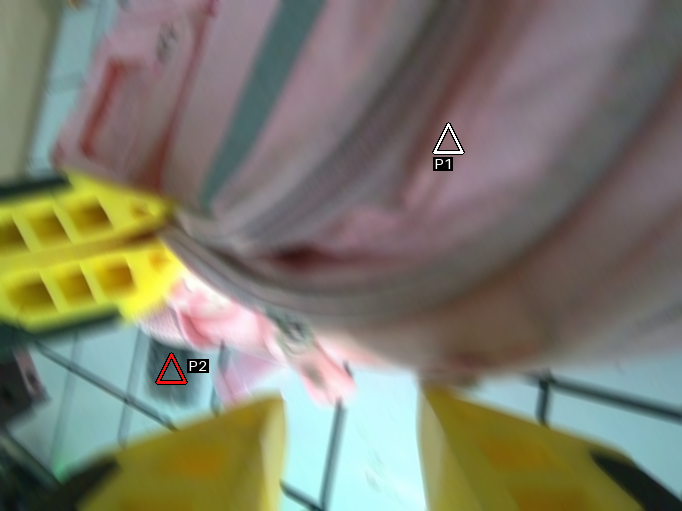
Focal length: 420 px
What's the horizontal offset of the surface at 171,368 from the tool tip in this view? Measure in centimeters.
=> left by 12.7 cm
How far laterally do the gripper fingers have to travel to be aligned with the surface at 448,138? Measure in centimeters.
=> right by 2.1 cm
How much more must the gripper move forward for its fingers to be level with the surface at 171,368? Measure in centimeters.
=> 17.1 cm
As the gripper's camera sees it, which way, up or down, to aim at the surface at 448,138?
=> up
